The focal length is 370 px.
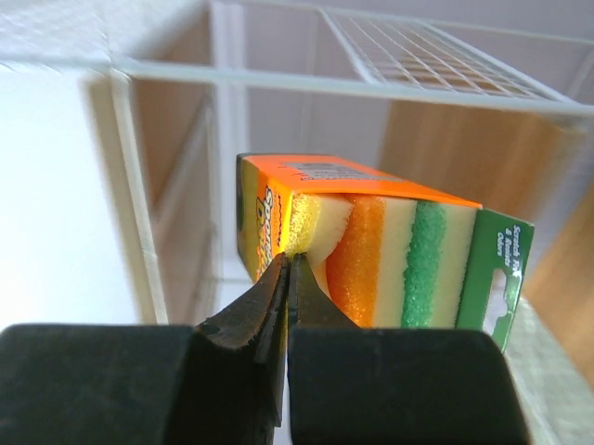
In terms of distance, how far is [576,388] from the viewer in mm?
399

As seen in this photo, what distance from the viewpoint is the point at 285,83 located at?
0.366 feet

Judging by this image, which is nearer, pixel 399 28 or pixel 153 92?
pixel 153 92

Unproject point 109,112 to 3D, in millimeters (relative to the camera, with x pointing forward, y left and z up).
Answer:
(116, 62, 35)

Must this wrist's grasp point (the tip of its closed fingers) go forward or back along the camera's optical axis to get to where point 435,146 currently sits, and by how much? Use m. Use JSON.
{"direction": "forward", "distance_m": 0.072}

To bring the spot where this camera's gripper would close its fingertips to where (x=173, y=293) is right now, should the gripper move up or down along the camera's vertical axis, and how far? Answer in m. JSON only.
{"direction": "down", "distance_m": 0.020}

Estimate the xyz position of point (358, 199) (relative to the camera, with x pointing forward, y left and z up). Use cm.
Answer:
(13.2, -2.0, 0.8)

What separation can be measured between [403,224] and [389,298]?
30 mm

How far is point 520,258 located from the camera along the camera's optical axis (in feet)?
0.417

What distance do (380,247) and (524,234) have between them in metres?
0.049

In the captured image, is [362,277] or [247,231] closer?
[362,277]

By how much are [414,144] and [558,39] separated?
0.587 feet

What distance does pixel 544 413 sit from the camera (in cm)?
44.0

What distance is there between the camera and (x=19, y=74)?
0.105m

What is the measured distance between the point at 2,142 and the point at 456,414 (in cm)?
14.6

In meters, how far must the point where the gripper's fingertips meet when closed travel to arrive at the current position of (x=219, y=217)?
0.261

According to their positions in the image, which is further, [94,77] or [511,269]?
[511,269]

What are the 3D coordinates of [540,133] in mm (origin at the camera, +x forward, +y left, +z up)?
(137, -89, 33)

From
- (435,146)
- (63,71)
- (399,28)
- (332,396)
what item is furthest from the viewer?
(399,28)

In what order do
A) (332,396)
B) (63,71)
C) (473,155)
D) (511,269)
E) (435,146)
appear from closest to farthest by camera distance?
(332,396) → (63,71) → (511,269) → (473,155) → (435,146)

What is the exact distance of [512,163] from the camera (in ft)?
0.498

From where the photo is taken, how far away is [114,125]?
11.9cm

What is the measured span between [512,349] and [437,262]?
46.3cm

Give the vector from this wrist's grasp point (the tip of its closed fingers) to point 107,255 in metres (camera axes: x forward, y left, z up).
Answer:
(0.001, 0.076, 0.004)

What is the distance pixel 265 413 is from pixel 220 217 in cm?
33.9

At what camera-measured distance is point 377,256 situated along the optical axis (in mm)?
135

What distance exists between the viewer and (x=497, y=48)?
0.311 metres
